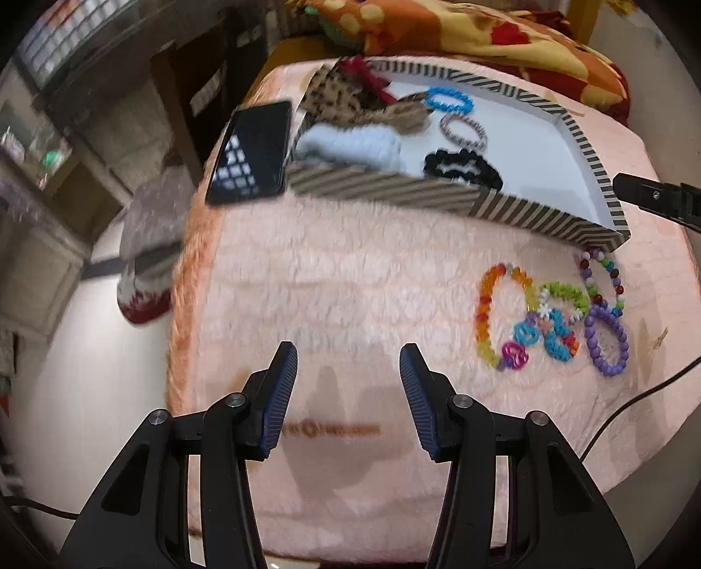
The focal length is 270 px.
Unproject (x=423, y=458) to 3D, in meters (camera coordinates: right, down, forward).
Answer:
(0.047, 0.107, 0.138)

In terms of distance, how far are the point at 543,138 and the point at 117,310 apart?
1662 millimetres

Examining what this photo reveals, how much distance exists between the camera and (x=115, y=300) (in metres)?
1.036

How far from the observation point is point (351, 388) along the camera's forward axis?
15.7 cm

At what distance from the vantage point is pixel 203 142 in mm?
346

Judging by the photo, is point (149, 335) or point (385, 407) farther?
point (149, 335)

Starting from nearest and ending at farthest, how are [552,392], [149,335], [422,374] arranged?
[422,374], [552,392], [149,335]

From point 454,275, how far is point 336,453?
0.466ft

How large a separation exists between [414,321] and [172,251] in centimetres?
63.4

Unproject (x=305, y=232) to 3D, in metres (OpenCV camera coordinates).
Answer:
(-0.031, -0.040, 0.197)

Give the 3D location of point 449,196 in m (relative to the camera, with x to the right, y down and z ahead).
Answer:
(0.074, -0.065, 0.178)

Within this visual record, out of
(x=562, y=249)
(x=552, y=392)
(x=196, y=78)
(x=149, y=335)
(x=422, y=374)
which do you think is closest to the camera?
(x=422, y=374)

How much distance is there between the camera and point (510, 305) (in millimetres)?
170

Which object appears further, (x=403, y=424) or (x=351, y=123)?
(x=351, y=123)

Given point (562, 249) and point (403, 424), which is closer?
point (403, 424)

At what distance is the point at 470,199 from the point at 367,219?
79 mm

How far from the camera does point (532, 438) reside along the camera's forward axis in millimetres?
56

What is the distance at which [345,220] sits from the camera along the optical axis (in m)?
0.199

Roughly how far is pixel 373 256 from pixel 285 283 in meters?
0.064

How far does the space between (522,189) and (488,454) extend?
0.241 meters

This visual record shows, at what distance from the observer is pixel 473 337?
16.4 cm

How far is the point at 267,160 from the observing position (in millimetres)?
221

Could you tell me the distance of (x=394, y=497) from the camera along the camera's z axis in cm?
12.9
